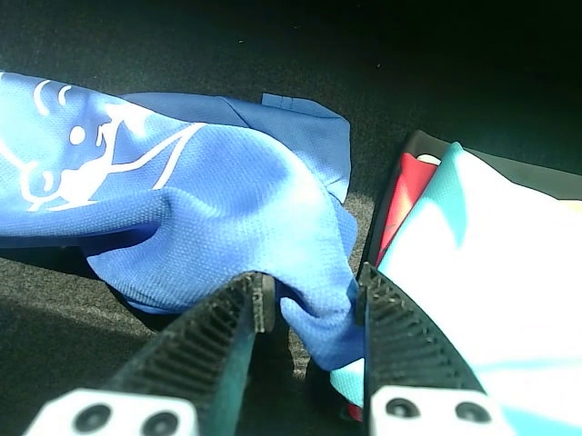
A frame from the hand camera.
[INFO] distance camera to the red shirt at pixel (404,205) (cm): 22.4
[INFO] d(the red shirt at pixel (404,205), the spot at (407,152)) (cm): 4.0
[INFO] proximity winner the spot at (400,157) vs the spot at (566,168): spot at (400,157)
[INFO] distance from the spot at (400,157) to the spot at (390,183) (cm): 1.7
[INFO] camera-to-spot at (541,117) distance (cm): 28.2
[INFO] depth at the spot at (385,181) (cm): 26.6
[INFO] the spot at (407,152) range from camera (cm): 24.5
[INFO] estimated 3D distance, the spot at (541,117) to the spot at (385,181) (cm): 12.0
